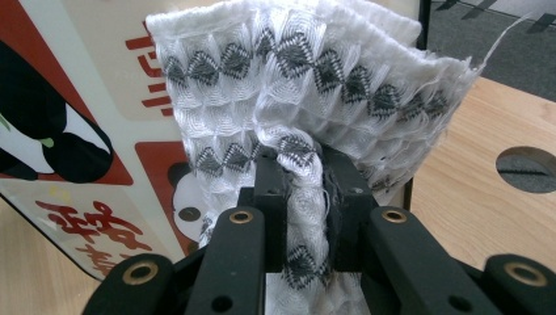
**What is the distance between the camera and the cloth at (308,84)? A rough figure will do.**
About 8 centimetres

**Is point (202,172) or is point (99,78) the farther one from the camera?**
Point (99,78)

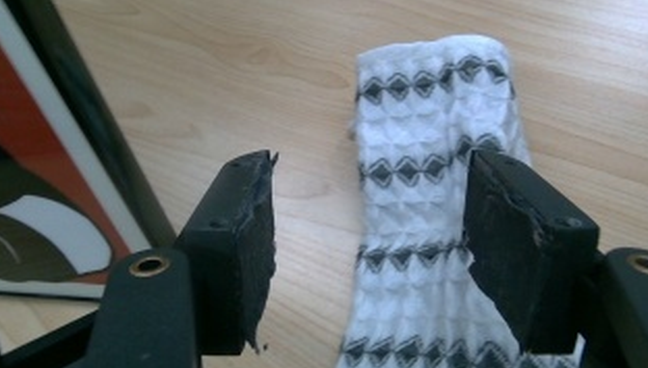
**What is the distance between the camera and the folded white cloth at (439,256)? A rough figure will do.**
About 16 centimetres

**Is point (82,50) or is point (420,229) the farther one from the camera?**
Point (82,50)

